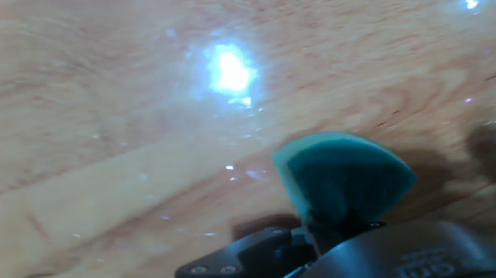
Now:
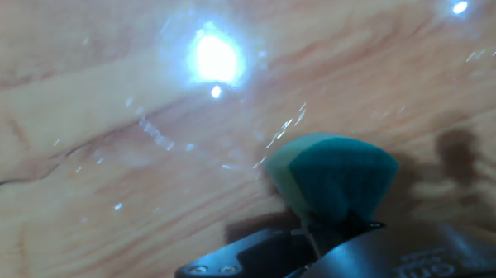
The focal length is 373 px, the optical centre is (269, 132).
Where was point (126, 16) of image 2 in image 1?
[136, 107]
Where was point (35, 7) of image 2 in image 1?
[46, 106]
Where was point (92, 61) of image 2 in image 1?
[105, 153]
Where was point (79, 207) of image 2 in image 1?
out of view
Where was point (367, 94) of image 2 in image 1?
hidden
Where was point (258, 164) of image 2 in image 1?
hidden
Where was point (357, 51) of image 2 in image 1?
[369, 119]
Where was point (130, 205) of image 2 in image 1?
out of view
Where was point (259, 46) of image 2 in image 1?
[270, 123]
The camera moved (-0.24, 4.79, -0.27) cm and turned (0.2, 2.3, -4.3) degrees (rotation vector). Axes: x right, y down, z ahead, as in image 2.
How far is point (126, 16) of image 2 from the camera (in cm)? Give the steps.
In image 1: (136, 107)
Lens distortion: small
Corrected for the turn = (136, 107) rotated by (-0.2, -2.3, 4.3) degrees = (121, 97)
Parallax in y = 97 − 16 = 81 px
Pixels from centre = 97 − 132 = -35 px
Depth = (focal length × move down − pixels from centre × move ahead) ÷ parallax = (373 × 4.79 − (-35) × (-0.27)) ÷ 81 = (1786.67 − 9.45) ÷ 81 = 1777.22 ÷ 81 = 21.9 cm
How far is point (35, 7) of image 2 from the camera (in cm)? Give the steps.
In image 1: (46, 106)
Lens distortion: small
Corrected for the turn = (46, 106) rotated by (-0.2, -2.3, 4.3) degrees = (28, 89)
Parallax in y = 89 − 7 = 82 px
Pixels from centre = 89 − 132 = -43 px
Depth = (focal length × move down − pixels from centre × move ahead) ÷ parallax = (373 × 4.79 − (-43) × (-0.27)) ÷ 82 = (1786.67 − 11.61) ÷ 82 = 1775.06 ÷ 82 = 21.6 cm
